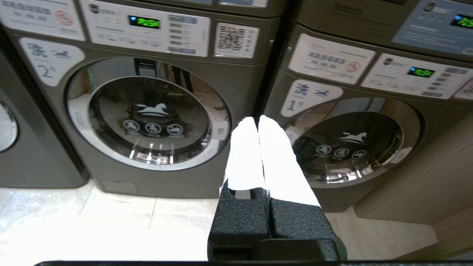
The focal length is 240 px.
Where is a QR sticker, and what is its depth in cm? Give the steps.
Pixel: (237, 36)
Endpoints: (216, 39), (256, 43)
Span in the image = √((256 − 216)² + (43 − 39)²) = 40 px
Actual span ≈ 10.1 cm
Depth = focal length × actual span / span in the image = 240 × 10.1 / 40 = 60.6 cm
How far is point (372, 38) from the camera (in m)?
0.57
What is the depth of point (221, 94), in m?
0.74
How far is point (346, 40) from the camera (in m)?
0.58
